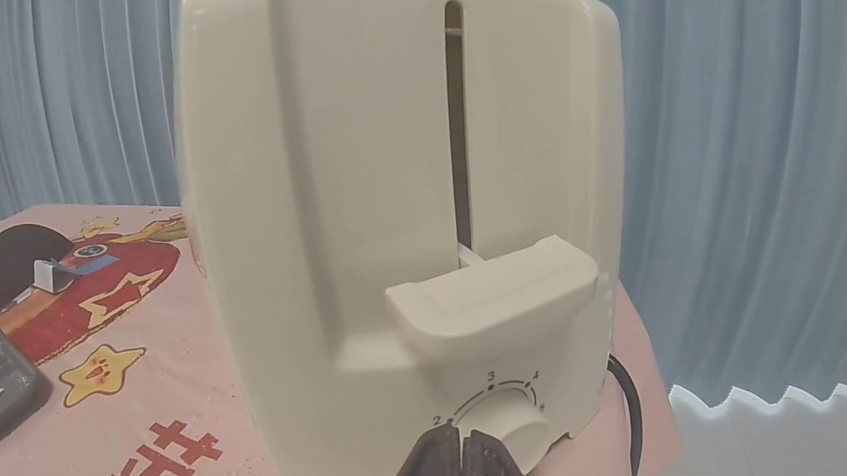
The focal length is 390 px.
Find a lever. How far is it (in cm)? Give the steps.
Location: (495, 295)
Endpoints: (484, 259), (513, 350)
Span in pixels = sqrt((513 - 484)**2 + (350 - 259)**2) = 96 px
Actual span ~ 2.4 cm
Depth = focal length * actual span / span in pixels = 390 * 2.4 / 96 = 9.8 cm
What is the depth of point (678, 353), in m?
0.97
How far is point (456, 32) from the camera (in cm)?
8.3
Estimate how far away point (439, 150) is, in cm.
8.6
